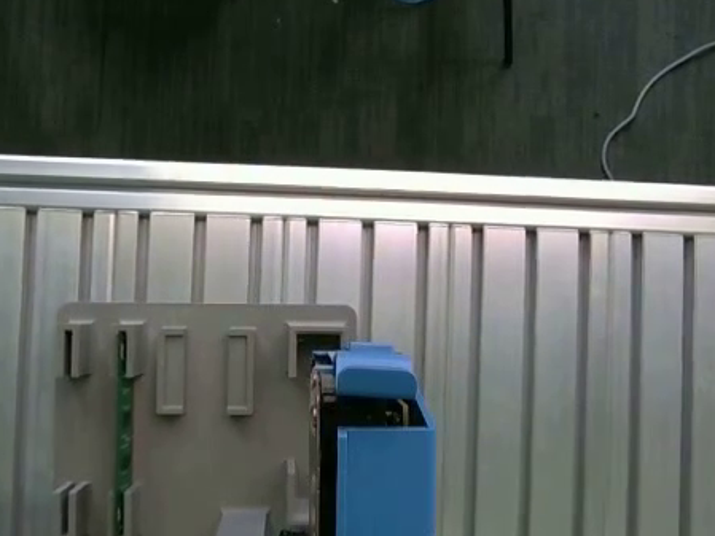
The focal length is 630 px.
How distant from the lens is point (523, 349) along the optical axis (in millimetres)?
461

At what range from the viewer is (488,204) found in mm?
470

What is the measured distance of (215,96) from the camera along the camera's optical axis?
1.288 metres

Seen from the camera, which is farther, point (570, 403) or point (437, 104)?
point (437, 104)

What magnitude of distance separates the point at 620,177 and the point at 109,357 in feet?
3.978

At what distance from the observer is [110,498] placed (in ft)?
1.290

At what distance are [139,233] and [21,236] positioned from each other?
0.082 meters

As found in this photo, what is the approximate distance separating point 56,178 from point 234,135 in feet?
2.865

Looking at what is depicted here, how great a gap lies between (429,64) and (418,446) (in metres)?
1.311

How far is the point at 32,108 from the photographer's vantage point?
125.1 cm

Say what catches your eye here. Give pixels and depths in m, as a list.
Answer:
- disk (378, 458): 0.117 m
- grey fixture plate (196, 442): 0.422 m

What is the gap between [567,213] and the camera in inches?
18.51

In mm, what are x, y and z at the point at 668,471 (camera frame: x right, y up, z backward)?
(226, -149, -464)

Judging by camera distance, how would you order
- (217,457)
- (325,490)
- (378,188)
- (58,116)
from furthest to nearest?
(58,116)
(378,188)
(217,457)
(325,490)

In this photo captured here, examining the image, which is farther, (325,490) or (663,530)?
(663,530)

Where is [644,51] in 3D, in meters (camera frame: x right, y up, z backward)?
(0.611, 0.462, -1.391)

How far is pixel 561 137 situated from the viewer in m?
1.355

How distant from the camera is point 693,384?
18.54 inches
